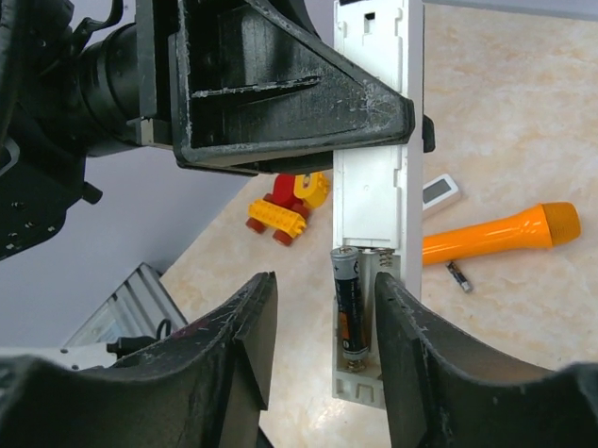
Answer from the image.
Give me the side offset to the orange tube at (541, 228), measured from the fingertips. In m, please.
My estimate is 0.213m right.

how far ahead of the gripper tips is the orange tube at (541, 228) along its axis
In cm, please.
Around 18.0cm forward.

